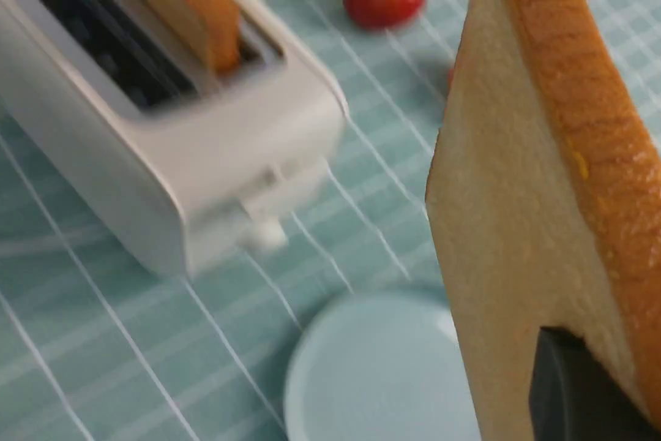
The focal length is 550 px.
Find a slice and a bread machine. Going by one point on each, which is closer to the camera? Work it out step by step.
Slice: pixel (570, 250), depth ~ 10.2 cm
Bread machine: pixel (189, 150), depth ~ 25.4 cm
Compare the depths: 10.2 < 25.4
Closer to the camera: slice
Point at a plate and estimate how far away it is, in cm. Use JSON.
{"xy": [377, 383], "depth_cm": 40.7}
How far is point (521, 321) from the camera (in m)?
0.129
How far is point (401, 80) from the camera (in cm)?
51.8
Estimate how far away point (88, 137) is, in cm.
25.4
